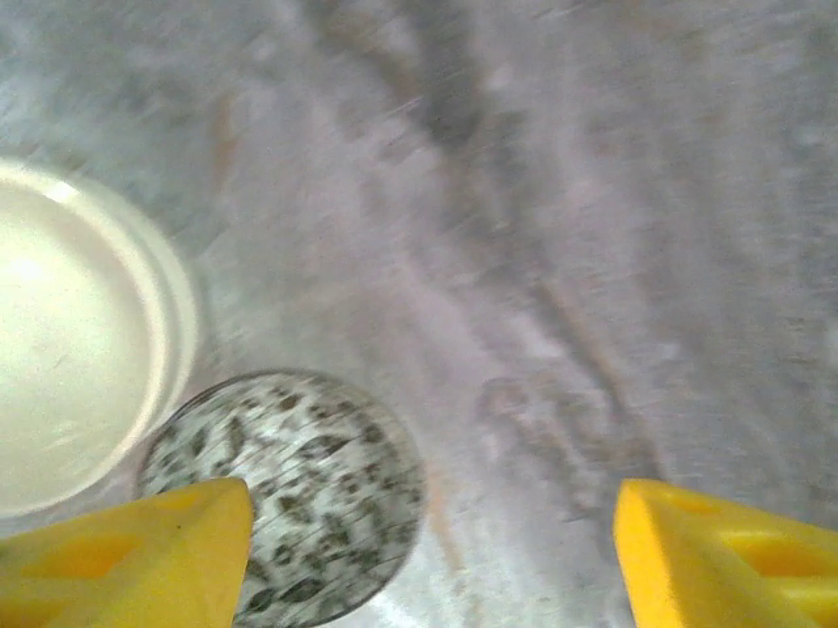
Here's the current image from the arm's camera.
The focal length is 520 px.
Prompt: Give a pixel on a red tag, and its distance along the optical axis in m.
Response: Not found.

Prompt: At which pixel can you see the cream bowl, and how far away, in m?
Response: column 67, row 327, 0.221 m

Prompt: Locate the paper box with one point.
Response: Not visible.

